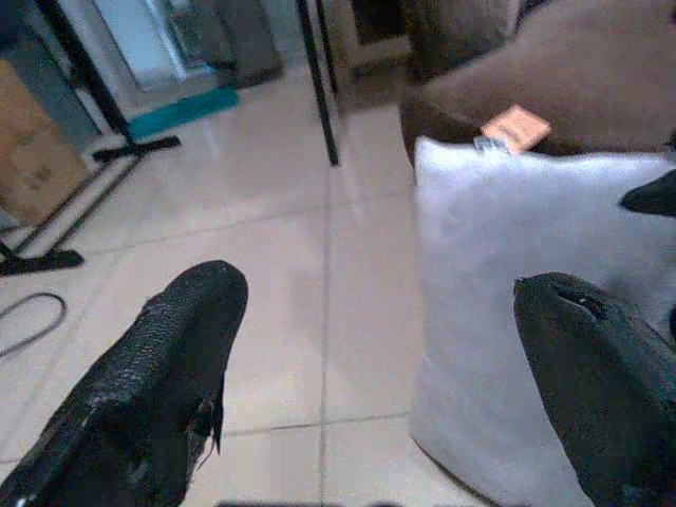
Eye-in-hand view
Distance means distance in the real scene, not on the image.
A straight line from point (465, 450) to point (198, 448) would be 49 cm long.
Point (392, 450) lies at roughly 60 cm from the camera.
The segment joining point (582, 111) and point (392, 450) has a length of 48 cm.
